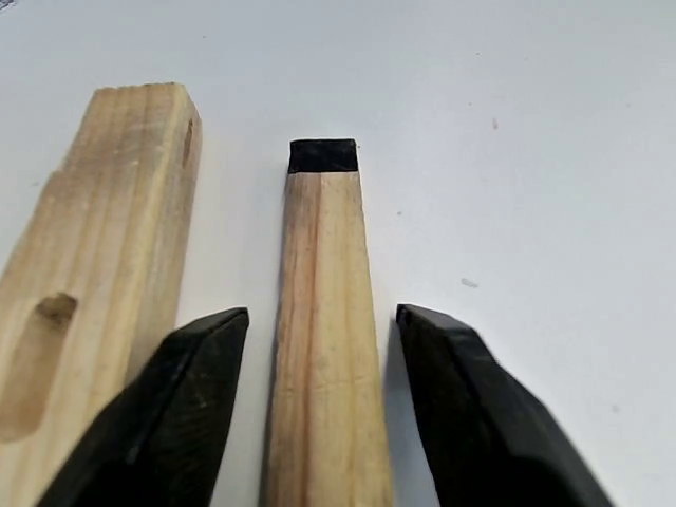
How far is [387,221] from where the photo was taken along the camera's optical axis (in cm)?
12.2

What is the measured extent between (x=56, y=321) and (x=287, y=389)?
0.068 m

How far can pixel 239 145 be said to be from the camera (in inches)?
5.46

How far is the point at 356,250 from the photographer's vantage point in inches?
3.90

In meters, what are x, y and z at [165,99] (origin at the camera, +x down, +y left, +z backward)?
(-0.068, 0.064, -0.122)

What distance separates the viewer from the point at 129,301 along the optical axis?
85 millimetres

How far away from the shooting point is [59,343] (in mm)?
88

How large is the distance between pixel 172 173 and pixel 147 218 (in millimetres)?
23

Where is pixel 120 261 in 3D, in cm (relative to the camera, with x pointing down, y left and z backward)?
(-0.5, 6.0, -9.1)

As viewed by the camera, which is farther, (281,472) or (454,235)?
(454,235)

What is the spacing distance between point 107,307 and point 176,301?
0.081 ft

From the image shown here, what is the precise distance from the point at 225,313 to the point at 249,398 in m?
0.028

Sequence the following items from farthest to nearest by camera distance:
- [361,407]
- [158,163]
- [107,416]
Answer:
[158,163], [361,407], [107,416]

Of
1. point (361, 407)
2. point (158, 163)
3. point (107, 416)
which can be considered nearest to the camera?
point (107, 416)

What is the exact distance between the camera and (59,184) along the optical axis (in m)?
0.106

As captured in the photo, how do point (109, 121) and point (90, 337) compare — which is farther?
point (109, 121)

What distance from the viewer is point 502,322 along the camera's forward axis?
4.16 inches

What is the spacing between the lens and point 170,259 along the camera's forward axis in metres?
0.106

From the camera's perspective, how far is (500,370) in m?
0.063

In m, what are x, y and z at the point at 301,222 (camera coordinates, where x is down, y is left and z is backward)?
(-0.018, 0.011, -0.104)

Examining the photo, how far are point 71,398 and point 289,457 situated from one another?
5.3cm

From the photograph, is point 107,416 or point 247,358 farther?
point 247,358

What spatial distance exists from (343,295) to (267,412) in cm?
4.2
